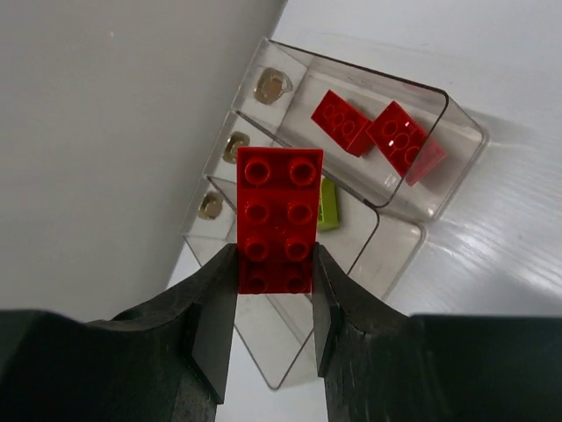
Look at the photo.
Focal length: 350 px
[INFO] nearest pick (the spot at (301, 63), the spot at (225, 27)): The spot at (301, 63).
